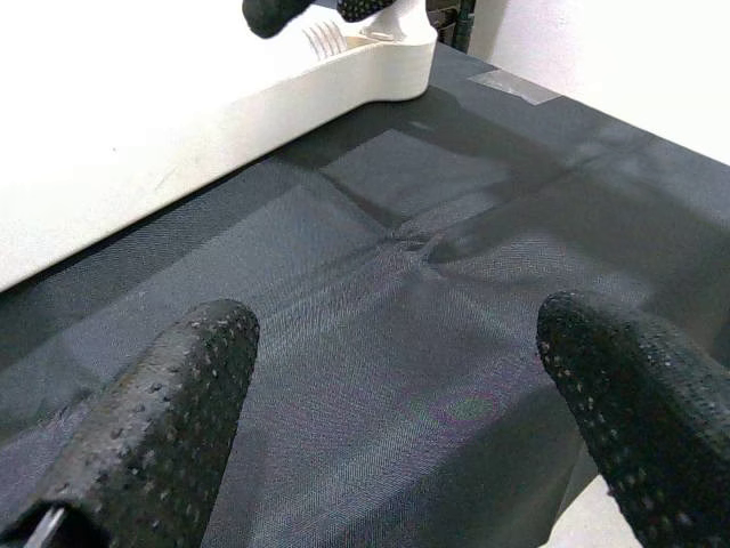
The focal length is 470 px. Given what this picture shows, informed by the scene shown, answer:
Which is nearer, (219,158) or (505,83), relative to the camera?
(219,158)

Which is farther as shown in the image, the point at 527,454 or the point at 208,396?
the point at 527,454

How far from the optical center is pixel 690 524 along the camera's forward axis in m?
0.060

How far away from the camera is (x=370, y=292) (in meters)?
0.209

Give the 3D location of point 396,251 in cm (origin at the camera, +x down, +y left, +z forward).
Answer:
(-1.1, -1.4, 23.1)

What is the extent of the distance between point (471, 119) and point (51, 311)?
0.285m

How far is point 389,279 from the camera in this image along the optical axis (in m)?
0.217

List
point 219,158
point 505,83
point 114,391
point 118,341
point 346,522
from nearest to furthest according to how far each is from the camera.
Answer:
point 114,391
point 346,522
point 118,341
point 219,158
point 505,83

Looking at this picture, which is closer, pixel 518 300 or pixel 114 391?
pixel 114 391

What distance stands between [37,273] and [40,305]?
2.0 cm

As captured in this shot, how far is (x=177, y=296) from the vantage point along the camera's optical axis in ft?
0.660

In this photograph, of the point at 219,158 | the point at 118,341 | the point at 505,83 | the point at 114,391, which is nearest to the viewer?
the point at 114,391

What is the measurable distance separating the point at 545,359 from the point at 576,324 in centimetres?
1.4

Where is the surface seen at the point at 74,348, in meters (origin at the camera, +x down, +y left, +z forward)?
(0.029, 0.114, 0.179)

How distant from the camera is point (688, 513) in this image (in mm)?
61

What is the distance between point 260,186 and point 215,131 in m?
0.038

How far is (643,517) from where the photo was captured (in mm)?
68

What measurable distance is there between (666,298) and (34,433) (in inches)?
10.58

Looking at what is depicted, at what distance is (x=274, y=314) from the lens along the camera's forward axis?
19.7 cm

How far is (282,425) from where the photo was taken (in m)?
0.161

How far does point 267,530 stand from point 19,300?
5.63 inches

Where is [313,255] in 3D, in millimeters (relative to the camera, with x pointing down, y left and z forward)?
(-9, 27, 224)

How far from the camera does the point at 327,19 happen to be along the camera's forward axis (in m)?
0.307
